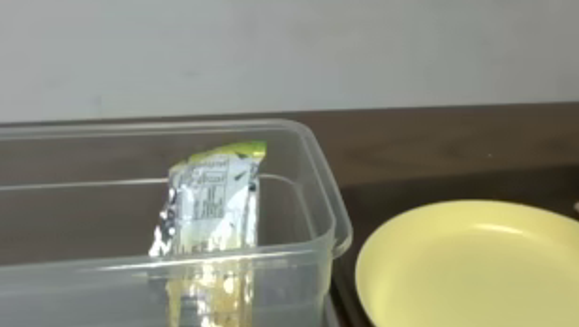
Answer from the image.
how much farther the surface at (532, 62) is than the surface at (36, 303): 39.3 cm
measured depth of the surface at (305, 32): 59.2 cm
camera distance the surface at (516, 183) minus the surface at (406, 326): 14.3 cm
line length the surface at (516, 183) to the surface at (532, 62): 21.2 cm
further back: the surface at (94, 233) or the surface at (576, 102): the surface at (576, 102)
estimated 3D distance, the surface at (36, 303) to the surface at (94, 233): 12.9 cm
